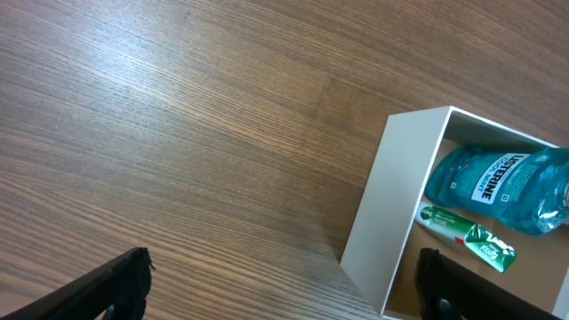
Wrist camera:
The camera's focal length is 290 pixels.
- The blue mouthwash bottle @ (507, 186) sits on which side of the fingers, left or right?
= right
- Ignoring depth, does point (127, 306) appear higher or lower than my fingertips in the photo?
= lower
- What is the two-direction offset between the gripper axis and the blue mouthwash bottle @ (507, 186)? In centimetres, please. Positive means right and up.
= [18.9, -5.3]
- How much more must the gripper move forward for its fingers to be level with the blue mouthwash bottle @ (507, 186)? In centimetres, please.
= 13.7
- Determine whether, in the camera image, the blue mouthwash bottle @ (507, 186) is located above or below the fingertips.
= above
